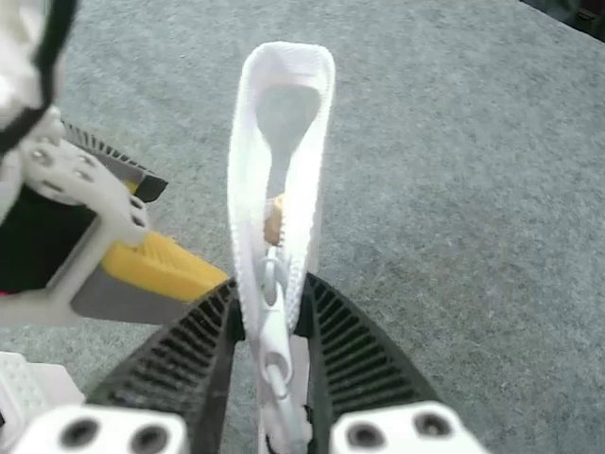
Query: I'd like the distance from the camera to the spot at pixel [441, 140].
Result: 36 centimetres
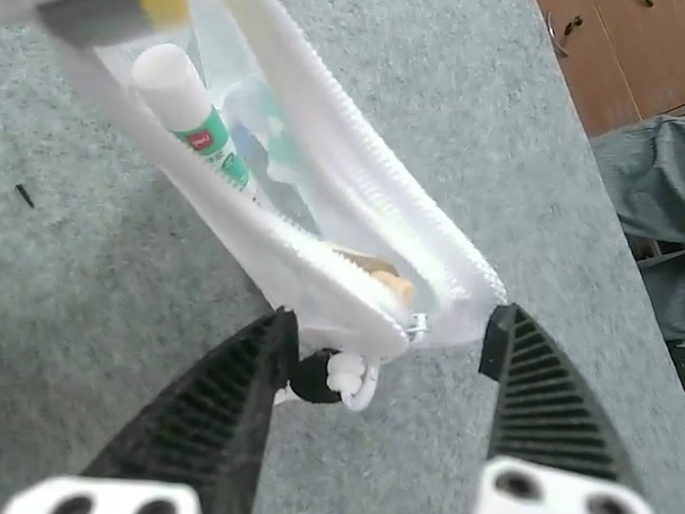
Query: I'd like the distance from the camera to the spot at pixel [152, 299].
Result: 27 centimetres
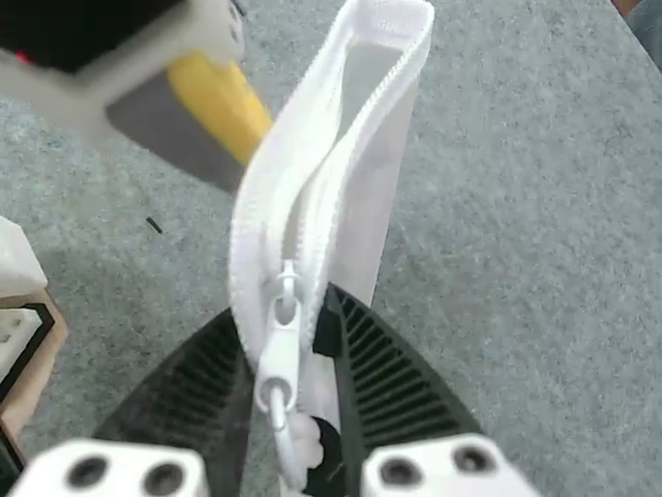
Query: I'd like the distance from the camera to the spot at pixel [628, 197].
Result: 37 centimetres
